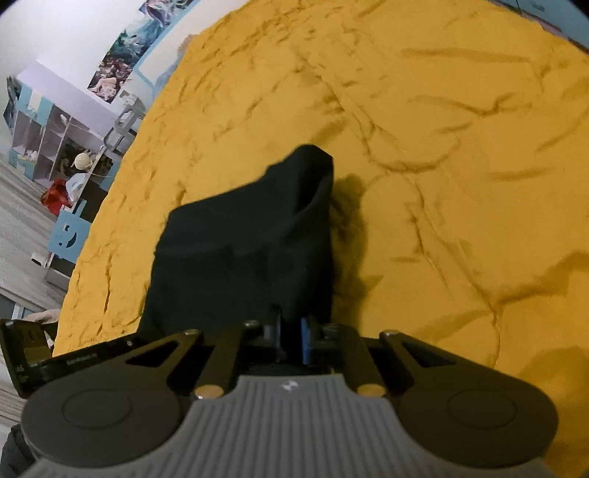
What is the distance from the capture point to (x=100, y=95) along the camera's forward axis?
1671mm

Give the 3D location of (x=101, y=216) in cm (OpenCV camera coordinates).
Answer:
(-81.7, -12.7, 96.4)

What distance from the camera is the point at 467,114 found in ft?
0.607

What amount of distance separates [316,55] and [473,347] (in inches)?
22.08

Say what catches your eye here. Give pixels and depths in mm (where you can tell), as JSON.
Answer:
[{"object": "pants", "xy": [250, 239]}, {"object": "cover", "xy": [460, 184], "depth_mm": 166}]

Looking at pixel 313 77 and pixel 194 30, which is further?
pixel 194 30

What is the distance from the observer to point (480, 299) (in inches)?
5.10

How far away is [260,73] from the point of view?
605mm

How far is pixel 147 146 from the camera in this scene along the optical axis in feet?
3.464

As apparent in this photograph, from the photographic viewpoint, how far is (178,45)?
141.6 centimetres

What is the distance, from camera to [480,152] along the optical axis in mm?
162

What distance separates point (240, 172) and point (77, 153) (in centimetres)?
292.2

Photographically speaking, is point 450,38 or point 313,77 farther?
point 313,77

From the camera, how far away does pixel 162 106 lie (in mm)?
1148

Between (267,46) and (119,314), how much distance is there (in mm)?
893

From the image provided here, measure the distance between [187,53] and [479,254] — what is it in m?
1.650

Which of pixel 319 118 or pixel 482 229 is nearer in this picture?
pixel 482 229

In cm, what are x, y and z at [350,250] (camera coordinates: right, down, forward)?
(4.4, 0.4, 20.5)
